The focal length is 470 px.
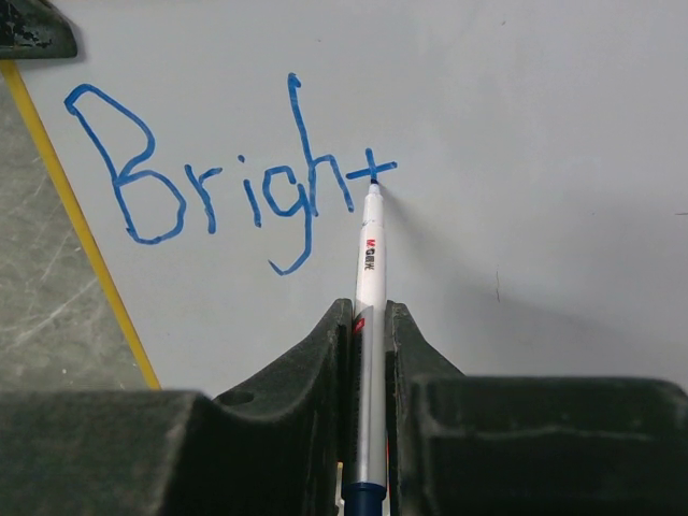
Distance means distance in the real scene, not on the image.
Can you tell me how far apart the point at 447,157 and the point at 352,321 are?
0.091 m

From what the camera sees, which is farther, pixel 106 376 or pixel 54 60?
pixel 106 376

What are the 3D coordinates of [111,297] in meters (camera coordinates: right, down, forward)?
(-0.115, 0.020, 0.244)

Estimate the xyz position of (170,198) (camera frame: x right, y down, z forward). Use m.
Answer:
(-0.075, -0.026, 0.213)

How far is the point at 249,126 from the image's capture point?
193 mm

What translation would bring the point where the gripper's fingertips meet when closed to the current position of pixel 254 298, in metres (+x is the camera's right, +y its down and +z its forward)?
(-0.054, 0.002, 0.089)

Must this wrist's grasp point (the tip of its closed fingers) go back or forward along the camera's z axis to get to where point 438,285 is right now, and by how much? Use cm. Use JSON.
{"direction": "forward", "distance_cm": 7.8}

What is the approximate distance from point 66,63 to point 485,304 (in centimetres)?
20.7

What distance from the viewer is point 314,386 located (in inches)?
3.30

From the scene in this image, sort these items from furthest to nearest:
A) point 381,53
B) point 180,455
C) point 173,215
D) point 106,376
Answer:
point 106,376, point 173,215, point 381,53, point 180,455

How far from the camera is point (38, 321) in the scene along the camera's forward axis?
0.394 metres

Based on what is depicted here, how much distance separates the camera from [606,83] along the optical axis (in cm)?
17.1

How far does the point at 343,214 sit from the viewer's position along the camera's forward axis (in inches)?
8.28

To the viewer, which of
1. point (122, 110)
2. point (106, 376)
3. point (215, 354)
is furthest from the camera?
point (106, 376)

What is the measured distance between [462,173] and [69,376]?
0.341 meters

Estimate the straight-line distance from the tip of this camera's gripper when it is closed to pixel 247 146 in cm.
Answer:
9.4

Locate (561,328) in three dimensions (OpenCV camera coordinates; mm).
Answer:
(115, 37, 237)

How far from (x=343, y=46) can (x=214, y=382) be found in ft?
0.625

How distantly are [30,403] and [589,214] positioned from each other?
0.703 ft

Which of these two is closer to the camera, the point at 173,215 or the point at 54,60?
the point at 54,60

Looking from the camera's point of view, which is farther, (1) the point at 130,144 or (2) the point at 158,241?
(2) the point at 158,241

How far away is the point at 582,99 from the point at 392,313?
0.393 ft

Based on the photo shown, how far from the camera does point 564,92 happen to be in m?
0.175

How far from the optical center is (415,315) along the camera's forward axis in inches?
9.34

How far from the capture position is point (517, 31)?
16.5 centimetres

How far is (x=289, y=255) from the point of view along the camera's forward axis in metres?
0.223

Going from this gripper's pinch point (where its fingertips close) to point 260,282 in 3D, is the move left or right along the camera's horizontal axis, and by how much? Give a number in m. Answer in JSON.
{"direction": "left", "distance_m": 0.050}
